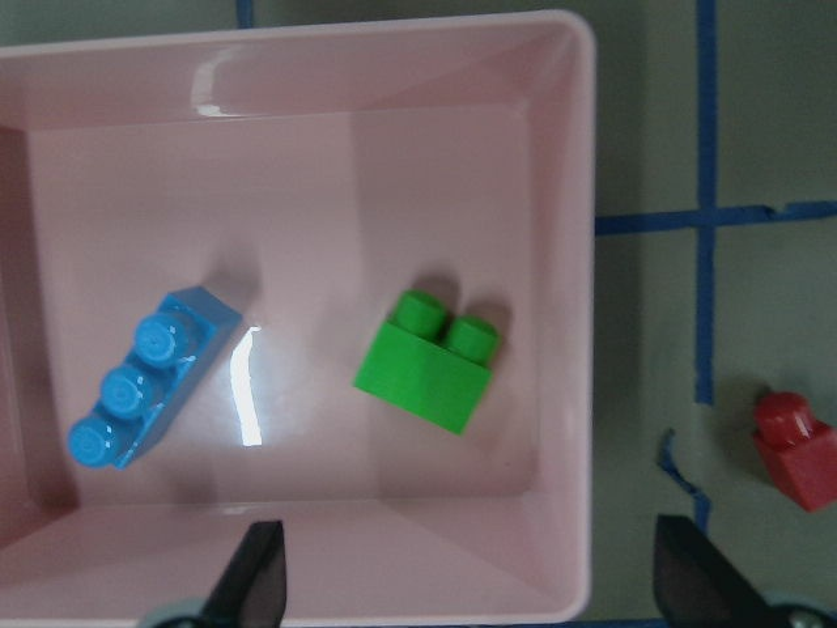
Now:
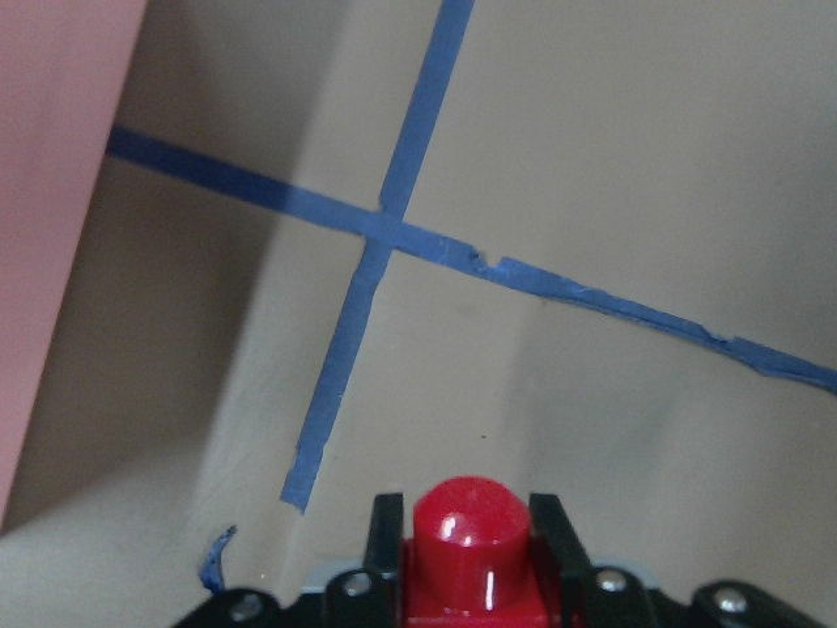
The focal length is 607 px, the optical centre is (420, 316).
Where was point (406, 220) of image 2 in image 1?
[718, 206]
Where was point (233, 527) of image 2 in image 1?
[671, 429]
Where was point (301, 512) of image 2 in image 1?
[709, 405]
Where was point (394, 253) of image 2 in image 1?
[717, 228]
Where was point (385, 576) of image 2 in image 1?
on the gripper
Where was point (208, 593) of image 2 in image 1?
[668, 473]
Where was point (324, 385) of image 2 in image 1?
[700, 323]
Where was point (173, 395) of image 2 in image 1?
[611, 362]
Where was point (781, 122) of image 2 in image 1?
out of view
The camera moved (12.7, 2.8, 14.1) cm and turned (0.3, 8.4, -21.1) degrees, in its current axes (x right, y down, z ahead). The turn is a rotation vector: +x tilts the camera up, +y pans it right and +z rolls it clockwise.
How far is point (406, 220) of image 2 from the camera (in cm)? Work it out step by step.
In image 1: (718, 206)
Lens distortion: small
Without the rotation = (718, 206) rotated by (-0.3, -8.4, 21.1) degrees = (633, 308)
Disparity in x = 633 - 406 = 227 px
Pixels from centre = 633 - 420 = 213 px
Depth = (focal length × move right - pixels from centre × move ahead) / disparity = (607 × 12.7 - 213 × 14.1) / 227 = (7708.9 - 3003.3) / 227 = 4705.6 / 227 = 20.7 cm
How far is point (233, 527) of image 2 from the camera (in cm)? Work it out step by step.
In image 1: (671, 429)
Lens distortion: small
Without the rotation = (671, 429) rotated by (-0.3, -8.4, 21.1) degrees = (520, 491)
Disparity in x = 520 - 233 = 287 px
Pixels from centre = 520 - 420 = 100 px
Depth = (focal length × move right - pixels from centre × move ahead) / disparity = (607 × 12.7 - 100 × 14.1) / 287 = (7708.9 - 1410) / 287 = 6298.9 / 287 = 21.9 cm
